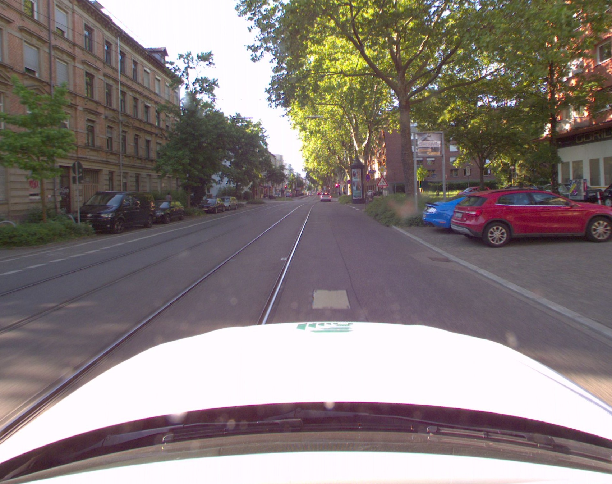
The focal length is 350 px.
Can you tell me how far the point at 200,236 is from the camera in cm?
1292

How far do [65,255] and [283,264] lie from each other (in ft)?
22.4

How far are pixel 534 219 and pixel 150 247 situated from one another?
1084 cm

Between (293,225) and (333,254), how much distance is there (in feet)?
24.9

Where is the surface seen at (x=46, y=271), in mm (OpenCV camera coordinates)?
(-5447, 573, 7758)

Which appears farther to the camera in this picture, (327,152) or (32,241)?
(327,152)

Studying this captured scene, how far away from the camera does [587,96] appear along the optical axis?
53.9 ft

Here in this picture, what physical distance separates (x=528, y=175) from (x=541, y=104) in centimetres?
5362

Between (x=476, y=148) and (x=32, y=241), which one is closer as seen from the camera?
(x=32, y=241)

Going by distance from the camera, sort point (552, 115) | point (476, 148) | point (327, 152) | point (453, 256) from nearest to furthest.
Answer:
point (453, 256), point (552, 115), point (476, 148), point (327, 152)

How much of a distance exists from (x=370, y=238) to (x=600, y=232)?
617cm

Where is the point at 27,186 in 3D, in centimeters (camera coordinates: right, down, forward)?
(-1548, -313, 1989)

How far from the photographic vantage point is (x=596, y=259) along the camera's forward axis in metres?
7.14

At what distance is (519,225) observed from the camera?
29.7 feet

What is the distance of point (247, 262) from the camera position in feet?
25.5

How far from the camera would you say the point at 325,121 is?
4576 cm

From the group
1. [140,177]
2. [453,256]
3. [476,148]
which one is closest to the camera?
[453,256]

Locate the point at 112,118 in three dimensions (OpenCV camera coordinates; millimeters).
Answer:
(-15278, -9669, 27131)

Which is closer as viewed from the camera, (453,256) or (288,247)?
(453,256)

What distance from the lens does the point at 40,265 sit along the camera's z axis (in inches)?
342

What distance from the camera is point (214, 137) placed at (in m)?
25.9

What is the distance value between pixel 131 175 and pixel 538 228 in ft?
100

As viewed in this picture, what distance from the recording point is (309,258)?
318 inches
